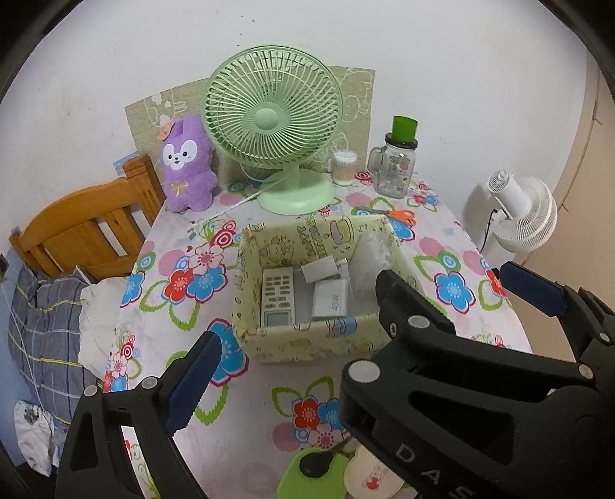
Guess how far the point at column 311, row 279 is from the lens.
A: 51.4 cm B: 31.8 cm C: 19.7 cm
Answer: B
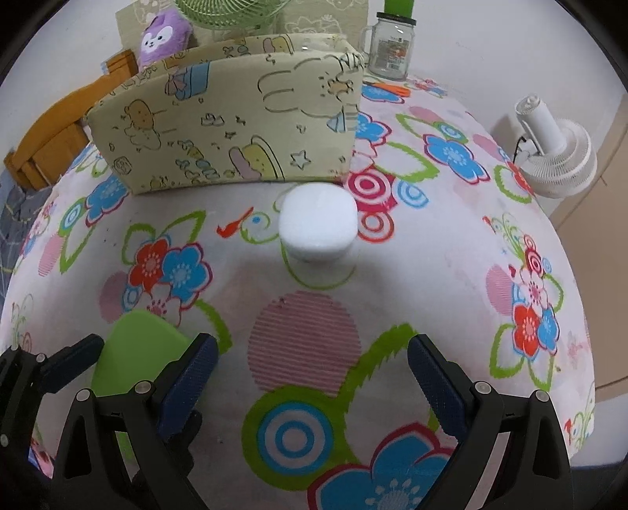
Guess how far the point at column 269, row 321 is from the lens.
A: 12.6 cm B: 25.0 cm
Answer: A
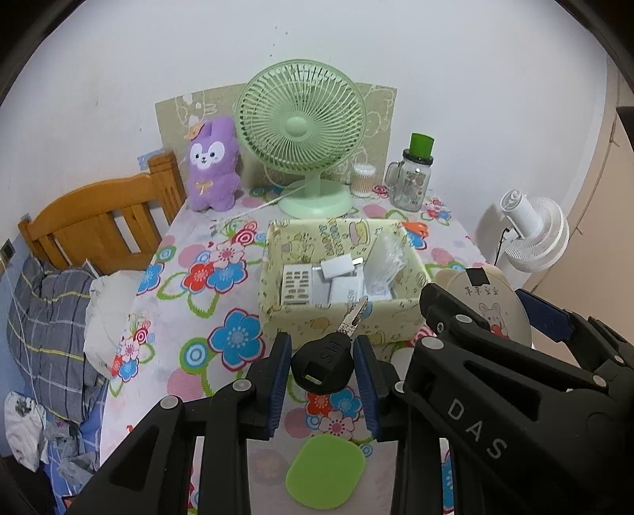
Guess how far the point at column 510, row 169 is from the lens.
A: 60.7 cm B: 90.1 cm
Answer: A
